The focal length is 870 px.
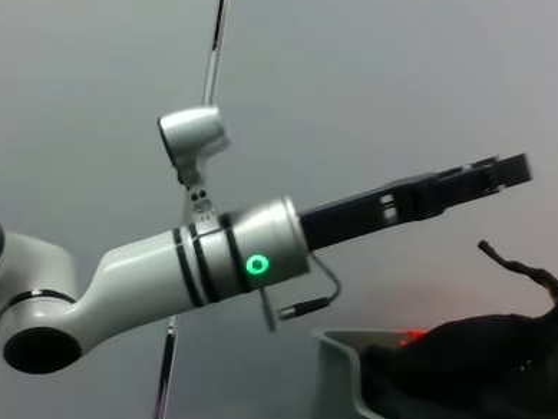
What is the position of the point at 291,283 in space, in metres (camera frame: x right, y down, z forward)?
(0.012, 0.067, 0.785)

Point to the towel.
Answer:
(512,383)

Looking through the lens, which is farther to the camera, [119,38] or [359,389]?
[119,38]

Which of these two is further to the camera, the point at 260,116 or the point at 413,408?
the point at 260,116

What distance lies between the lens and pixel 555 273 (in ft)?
2.777

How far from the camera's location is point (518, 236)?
0.831 m

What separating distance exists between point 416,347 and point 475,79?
291 mm

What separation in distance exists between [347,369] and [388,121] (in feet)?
0.861

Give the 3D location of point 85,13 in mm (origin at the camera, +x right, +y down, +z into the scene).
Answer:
(-161, -163, 724)

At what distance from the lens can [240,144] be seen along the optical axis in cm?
76.0

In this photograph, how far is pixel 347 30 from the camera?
77.0 centimetres

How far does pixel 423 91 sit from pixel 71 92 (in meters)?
0.311

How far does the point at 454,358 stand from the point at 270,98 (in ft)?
0.932

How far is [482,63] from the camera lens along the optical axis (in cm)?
80.3

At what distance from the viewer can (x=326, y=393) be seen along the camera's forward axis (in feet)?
2.089

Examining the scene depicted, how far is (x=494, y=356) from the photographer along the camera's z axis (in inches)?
23.57

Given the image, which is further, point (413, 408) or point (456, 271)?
point (456, 271)

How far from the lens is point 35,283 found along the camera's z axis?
523mm
